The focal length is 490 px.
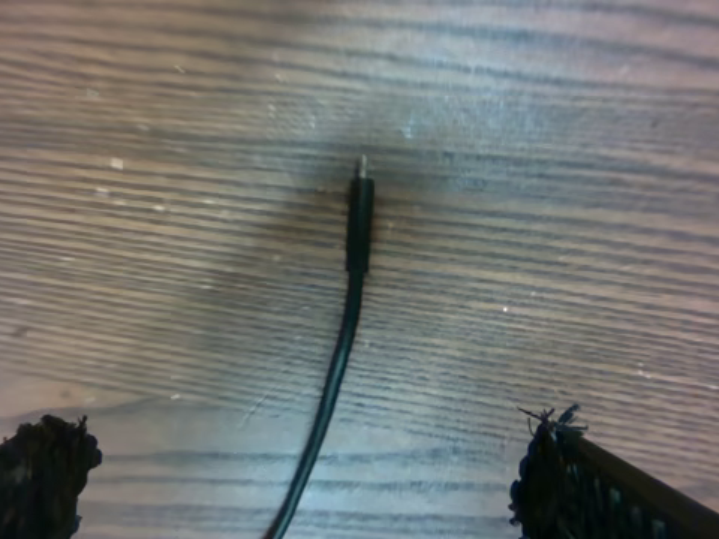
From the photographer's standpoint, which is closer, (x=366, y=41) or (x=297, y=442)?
(x=366, y=41)

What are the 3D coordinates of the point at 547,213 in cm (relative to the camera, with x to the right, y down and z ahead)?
(5.4, -1.6, 14.6)

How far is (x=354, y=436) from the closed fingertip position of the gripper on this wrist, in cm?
7.1

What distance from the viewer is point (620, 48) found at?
138 mm

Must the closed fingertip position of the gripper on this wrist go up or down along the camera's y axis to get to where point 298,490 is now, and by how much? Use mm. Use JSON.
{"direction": "down", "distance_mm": 41}

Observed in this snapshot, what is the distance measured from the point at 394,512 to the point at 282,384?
5.8cm

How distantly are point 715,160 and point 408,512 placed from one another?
0.457 ft

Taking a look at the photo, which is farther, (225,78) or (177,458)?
(177,458)

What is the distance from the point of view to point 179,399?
163mm

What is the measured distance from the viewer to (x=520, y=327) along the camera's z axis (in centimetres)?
15.2

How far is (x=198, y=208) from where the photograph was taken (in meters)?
0.151

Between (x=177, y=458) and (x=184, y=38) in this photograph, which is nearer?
(x=184, y=38)

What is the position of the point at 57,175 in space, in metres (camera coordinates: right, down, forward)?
(-0.101, -0.031, 0.152)

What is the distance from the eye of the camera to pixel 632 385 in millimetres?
153

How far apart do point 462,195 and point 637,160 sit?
0.158 ft

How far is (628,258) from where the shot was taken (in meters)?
0.147

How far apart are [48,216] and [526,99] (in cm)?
15.6

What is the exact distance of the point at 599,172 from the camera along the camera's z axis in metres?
0.144

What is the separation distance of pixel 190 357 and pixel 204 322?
0.013 metres

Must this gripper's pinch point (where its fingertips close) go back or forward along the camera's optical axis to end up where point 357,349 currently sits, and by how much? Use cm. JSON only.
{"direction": "forward", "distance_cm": 6.2}

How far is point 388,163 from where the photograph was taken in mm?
146

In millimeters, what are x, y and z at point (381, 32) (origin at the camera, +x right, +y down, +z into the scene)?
(6, -68, 140)

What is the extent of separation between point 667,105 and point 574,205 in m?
0.035

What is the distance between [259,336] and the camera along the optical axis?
0.157 metres

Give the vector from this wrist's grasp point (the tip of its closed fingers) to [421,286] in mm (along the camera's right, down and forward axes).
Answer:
(29, -29, 58)
